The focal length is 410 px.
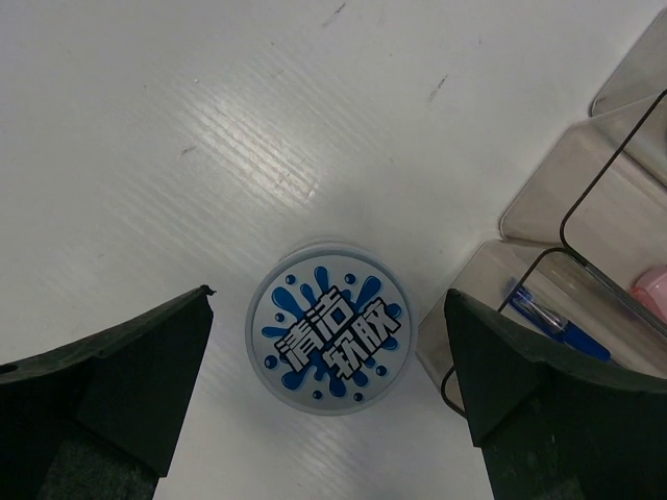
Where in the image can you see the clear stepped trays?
(615, 176)

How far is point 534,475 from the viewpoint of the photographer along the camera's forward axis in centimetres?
8.1

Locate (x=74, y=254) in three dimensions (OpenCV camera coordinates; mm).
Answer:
(-138, 4, 208)

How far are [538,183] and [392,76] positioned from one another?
9.2 centimetres

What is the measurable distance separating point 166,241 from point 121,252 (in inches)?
0.94

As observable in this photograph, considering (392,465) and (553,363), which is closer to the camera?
(553,363)

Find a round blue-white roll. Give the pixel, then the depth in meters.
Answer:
(328, 327), 0.150 meters

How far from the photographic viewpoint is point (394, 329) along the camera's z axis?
0.497ft

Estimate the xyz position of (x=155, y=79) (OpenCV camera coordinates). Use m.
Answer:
(-0.094, -0.084, 0.204)

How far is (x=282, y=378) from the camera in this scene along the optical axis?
0.492 feet

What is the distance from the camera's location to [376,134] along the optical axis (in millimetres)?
213

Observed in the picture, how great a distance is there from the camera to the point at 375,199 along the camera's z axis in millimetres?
215

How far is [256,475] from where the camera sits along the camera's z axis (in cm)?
22.3

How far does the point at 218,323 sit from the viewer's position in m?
0.21

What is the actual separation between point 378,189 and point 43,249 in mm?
175

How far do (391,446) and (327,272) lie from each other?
0.13 meters

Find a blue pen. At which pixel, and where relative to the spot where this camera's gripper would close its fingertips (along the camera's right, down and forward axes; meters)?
(548, 311), offset (0.117, 0.016, 0.070)

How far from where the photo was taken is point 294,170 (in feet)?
0.69

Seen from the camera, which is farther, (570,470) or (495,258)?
(495,258)
